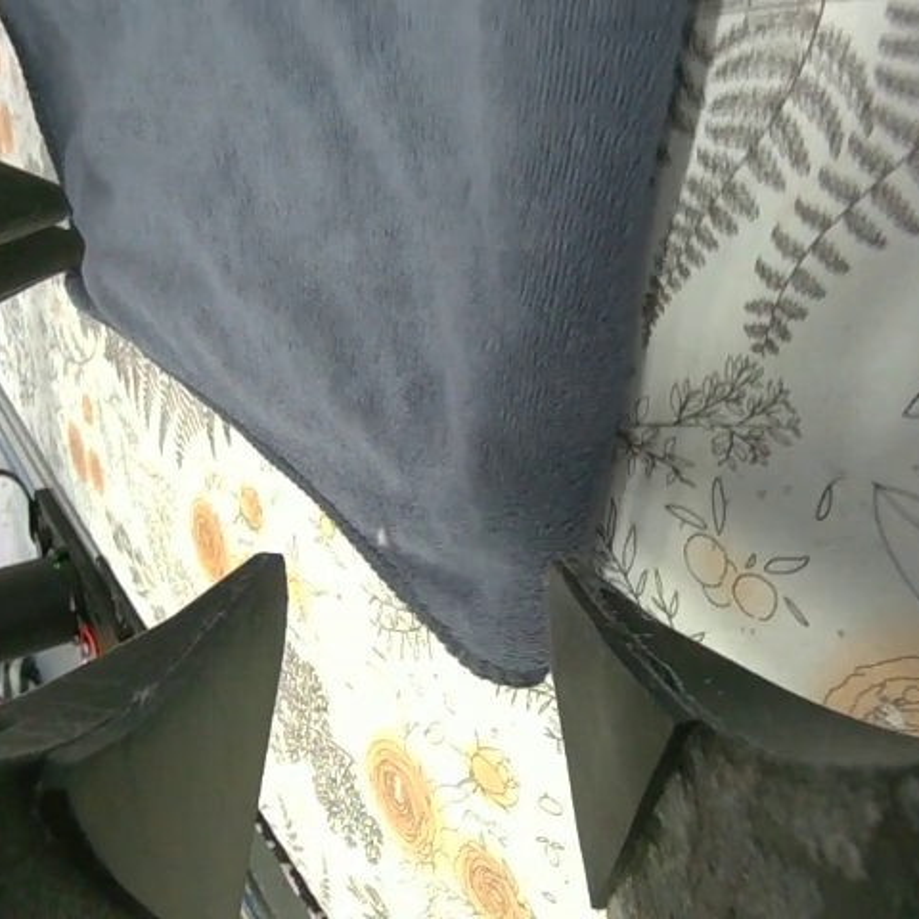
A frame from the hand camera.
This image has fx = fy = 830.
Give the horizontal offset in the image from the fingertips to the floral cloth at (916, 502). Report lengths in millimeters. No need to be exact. right 71mm
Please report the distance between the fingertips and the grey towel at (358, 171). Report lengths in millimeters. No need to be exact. 98mm
